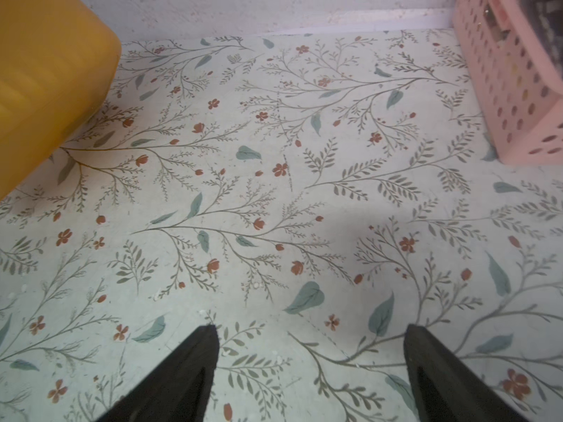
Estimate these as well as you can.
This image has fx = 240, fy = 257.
The vertical component of the pink lattice basket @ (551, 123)'s offset from the gripper axis, in the wrist image, is 6.1 cm up.
Measured sideways from the fingers, the position of the bare floral table cover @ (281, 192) is 3.1 cm left.
The lateral shift required before the jaws line up with the pink lattice basket is 17.8 cm right.
The estimated depth of the bare floral table cover from the camera is 24.3 cm.
The approach depth from the fingertips to the pink lattice basket is about 12.1 cm.
